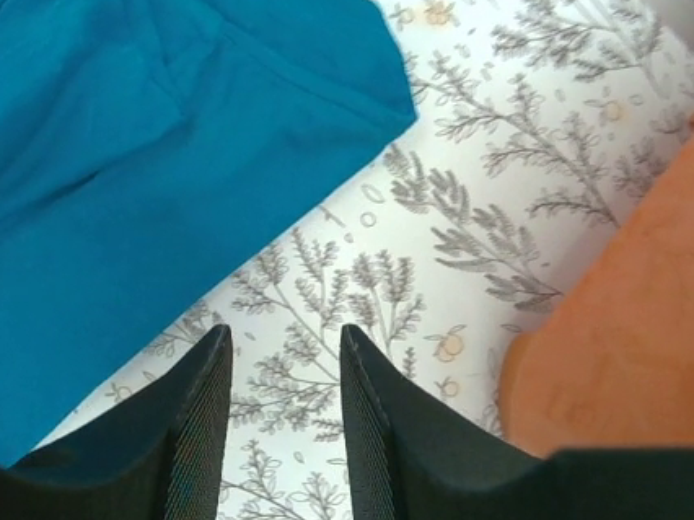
Prompt: Determine whether the spot at pixel (x=665, y=43) or the spot at pixel (x=136, y=489) is closer to the camera.
Response: spot at pixel (x=136, y=489)

Prompt: Please report the distance between the lens and the spot at pixel (x=289, y=330). Answer in metres.
Response: 0.277

Prompt: Depth of the spot at pixel (x=448, y=8) from the viewer, in metres?
Response: 0.286

Prompt: Taking depth into account, what's the distance between the spot at pixel (x=136, y=489) and the spot at pixel (x=136, y=199), in metres?
Response: 0.213

Prompt: Guess how far the spot at pixel (x=274, y=225) is from the lens. Answer in metres.
Response: 0.269

Prompt: Depth to the spot at pixel (x=136, y=31), please. Answer in metres.
Response: 0.250

Prompt: distance from camera to the spot at pixel (x=136, y=199), in metres?
Response: 0.256

